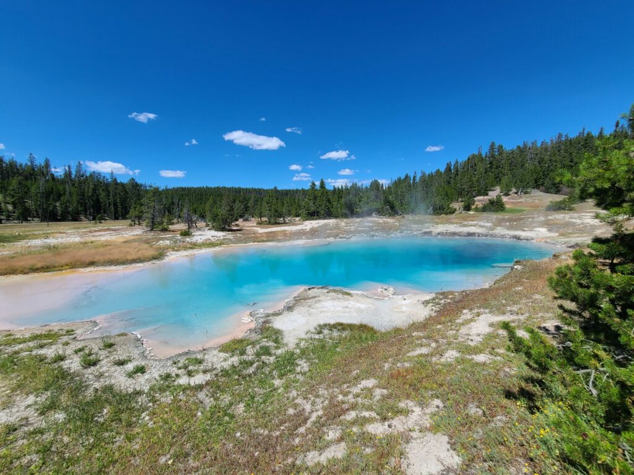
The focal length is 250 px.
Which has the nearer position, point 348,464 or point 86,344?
point 348,464

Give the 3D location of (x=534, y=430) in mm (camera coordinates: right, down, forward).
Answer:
(4271, 3797, 4812)

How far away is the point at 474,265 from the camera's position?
3127 cm

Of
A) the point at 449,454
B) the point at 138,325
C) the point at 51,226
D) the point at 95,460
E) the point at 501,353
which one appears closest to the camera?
the point at 449,454

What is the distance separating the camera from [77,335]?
1453 centimetres

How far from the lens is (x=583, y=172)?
4836 millimetres

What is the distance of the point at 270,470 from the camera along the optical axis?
5.50 m

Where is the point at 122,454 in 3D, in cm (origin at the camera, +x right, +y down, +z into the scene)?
(-509, 570, 643)

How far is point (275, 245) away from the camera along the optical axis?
165 ft

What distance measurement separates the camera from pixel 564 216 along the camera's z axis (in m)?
53.1

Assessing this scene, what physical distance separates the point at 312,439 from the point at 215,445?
2656 millimetres

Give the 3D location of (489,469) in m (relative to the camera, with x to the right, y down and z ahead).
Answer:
(3.05, 4.11, 4.34)

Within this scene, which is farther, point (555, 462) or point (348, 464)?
point (348, 464)

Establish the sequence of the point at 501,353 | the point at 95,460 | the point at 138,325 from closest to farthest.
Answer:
the point at 95,460
the point at 501,353
the point at 138,325

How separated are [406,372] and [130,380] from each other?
10717 millimetres

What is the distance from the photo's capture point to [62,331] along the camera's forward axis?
14906 mm

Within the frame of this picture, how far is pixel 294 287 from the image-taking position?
2509 centimetres

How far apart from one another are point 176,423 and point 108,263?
36621 mm

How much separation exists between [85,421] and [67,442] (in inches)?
28.6

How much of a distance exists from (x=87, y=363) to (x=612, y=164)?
18212 millimetres

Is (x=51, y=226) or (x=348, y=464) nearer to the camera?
(x=348, y=464)

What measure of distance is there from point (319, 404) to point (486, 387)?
4.77 meters

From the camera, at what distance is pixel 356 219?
249ft
